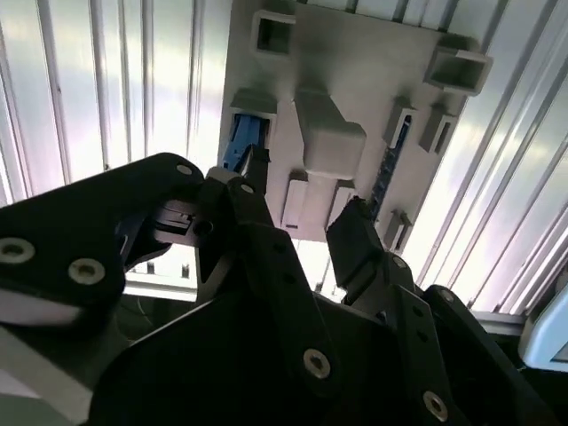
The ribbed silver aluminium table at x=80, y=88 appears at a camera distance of 12.1 in.
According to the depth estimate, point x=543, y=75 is 12.2 in from the camera.
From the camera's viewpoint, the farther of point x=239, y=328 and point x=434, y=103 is point x=434, y=103.
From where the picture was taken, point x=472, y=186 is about 14.4 in away.
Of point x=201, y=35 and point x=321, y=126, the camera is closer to point x=321, y=126.
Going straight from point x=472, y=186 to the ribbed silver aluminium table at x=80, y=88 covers 15.4 in.
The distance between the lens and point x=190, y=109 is 12.6 in.
